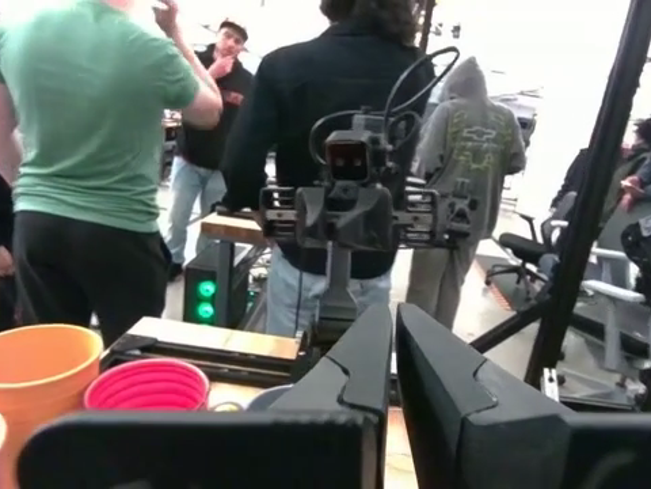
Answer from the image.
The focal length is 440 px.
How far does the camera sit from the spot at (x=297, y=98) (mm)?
828 millimetres from the camera.
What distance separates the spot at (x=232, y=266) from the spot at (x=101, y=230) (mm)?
Approximately 1098 millimetres.
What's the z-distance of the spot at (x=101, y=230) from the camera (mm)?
1039 millimetres from the camera.
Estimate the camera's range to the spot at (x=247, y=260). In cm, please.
About 226.1 centimetres from the camera.
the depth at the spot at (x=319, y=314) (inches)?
Roughly 29.0 inches from the viewpoint.
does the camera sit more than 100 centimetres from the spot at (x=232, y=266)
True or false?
true
